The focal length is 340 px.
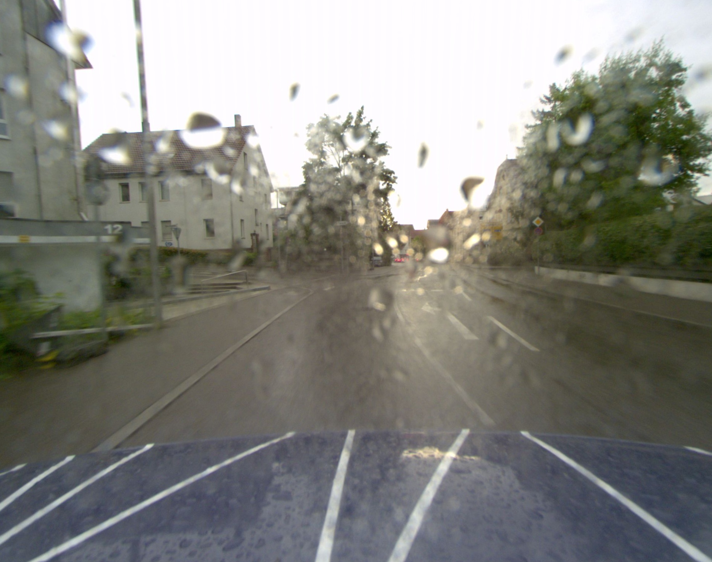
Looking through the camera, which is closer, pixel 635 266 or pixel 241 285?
pixel 635 266

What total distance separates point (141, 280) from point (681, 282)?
20743mm

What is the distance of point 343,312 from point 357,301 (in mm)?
2315

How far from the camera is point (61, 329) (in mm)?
5288

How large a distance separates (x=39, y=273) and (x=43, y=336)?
8.22 m

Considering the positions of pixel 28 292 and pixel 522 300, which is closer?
pixel 28 292

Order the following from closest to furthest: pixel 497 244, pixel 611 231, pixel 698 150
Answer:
pixel 611 231, pixel 698 150, pixel 497 244

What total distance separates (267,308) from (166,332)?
354 cm

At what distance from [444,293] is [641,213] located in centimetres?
835

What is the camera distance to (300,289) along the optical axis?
52.7ft

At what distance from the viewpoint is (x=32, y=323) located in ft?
15.5

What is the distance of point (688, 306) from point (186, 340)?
1237 cm

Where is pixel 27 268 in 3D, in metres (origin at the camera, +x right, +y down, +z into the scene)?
(-10.28, -0.40, 10.40)

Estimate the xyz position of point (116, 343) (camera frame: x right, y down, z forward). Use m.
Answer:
(-4.47, 1.15, 6.29)

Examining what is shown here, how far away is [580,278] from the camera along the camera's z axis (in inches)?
569

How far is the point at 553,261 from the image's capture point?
1673cm

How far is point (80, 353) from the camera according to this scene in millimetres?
5182

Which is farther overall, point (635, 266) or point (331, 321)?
point (635, 266)

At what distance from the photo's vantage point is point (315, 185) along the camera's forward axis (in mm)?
28603

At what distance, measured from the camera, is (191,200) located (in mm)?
27010

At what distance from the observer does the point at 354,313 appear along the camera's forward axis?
1021 centimetres

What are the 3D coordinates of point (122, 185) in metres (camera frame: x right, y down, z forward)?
(-19.89, -8.14, 28.02)

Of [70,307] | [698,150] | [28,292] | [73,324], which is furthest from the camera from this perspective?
[698,150]
